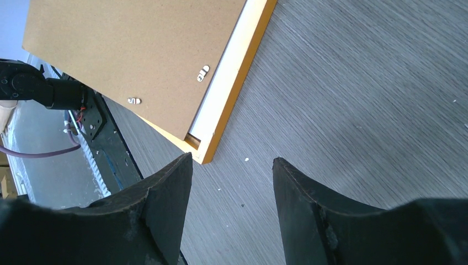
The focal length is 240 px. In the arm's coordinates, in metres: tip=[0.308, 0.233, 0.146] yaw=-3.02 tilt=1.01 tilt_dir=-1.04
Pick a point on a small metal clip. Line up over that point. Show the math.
Small metal clip: pixel (205, 69)
Spot straight below the gripper: (297, 149)
Offset right in the image ≈ -0.113 m
Offset up in the image ≈ 0.099 m
Image right, in the arm's axes = (cos(yaw), sin(yaw)) = (cos(-3.02), sin(-3.02)) = (-0.993, -0.121)
Image up, in the arm's axes = (-sin(yaw), cos(yaw)) = (0.121, -0.993)
Move = offset right * image right + offset up * image up = -0.113 * (-0.993, -0.121) + 0.099 * (0.121, -0.993) = (0.124, -0.085) m
Target = tip + move = (0.308, 0.233) + (0.124, -0.085) = (0.432, 0.148) m
Distance to move = sqrt(0.124^2 + (-0.085)^2) = 0.150 m
Lined up already (within 0.02 m)? 0.150 >= 0.02, so no
